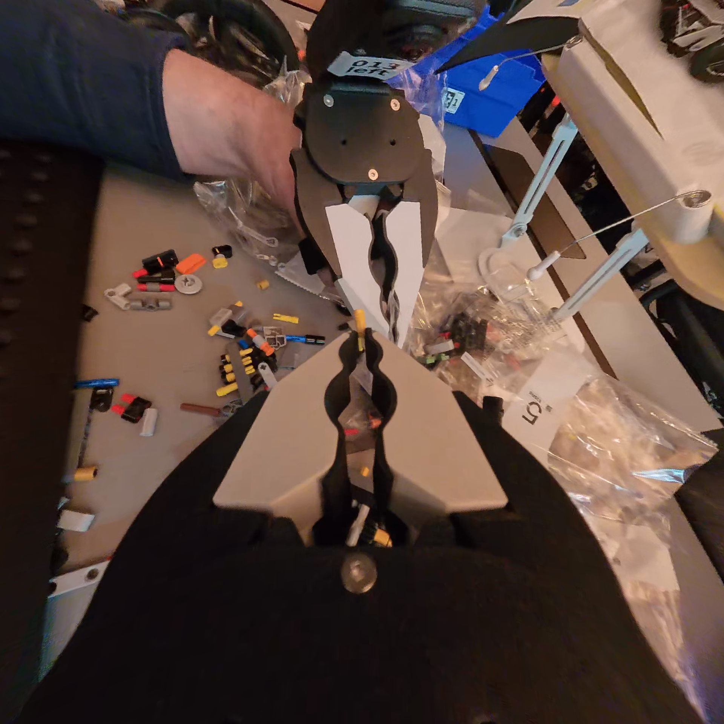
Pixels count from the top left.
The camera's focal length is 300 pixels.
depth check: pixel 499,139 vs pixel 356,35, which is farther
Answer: pixel 499,139
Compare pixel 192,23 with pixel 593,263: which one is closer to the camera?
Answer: pixel 192,23
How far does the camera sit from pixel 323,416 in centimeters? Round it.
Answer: 9
